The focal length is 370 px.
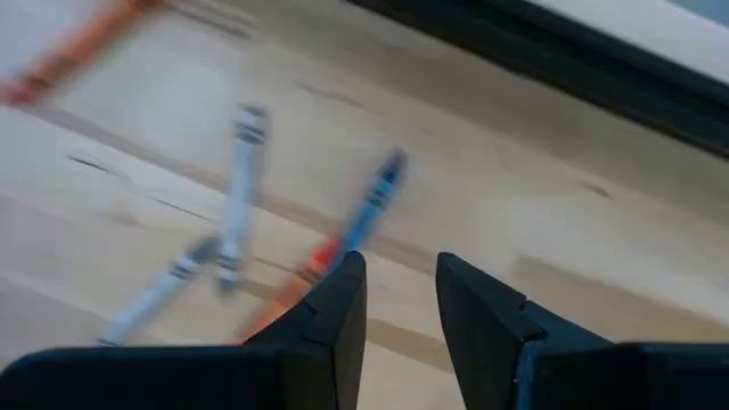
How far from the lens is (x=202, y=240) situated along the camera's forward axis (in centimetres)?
17.6

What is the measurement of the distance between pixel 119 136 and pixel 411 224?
13.9cm

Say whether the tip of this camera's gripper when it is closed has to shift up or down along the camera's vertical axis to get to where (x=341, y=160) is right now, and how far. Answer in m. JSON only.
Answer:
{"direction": "up", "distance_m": 0.038}

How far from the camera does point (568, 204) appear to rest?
16.1 cm

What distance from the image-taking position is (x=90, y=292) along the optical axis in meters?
0.19

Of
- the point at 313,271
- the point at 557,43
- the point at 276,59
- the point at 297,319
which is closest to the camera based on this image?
the point at 297,319

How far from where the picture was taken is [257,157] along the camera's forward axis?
16.5 cm

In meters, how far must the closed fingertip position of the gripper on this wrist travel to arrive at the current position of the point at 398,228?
0.06

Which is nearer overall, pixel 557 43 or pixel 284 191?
pixel 557 43

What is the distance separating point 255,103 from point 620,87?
0.14 m

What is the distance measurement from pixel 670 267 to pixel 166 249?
23.4cm

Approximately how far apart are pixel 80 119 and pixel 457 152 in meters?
0.17

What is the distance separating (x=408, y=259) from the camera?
0.17 metres

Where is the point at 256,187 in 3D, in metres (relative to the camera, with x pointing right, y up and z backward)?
(-0.052, 0.008, -0.168)

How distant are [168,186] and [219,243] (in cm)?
3.5

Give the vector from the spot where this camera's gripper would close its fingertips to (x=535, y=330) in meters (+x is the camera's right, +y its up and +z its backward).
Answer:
(0.017, -0.003, 0.047)

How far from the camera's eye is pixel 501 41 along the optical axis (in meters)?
0.14

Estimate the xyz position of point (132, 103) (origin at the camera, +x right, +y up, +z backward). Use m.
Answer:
(-0.106, 0.045, -0.163)

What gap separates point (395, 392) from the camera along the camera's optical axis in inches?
7.43

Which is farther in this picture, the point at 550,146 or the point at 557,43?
the point at 550,146

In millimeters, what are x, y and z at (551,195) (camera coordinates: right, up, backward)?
(79, 4, -161)

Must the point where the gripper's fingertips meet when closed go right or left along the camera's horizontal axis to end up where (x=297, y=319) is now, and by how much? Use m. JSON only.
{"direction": "left", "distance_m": 0.024}

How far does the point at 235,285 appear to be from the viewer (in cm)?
18.0

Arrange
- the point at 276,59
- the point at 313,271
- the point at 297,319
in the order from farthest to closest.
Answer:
the point at 313,271, the point at 276,59, the point at 297,319

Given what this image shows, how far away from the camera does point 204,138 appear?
6.47 inches

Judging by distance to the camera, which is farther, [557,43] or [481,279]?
[557,43]

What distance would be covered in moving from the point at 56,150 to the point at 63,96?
0.03 m
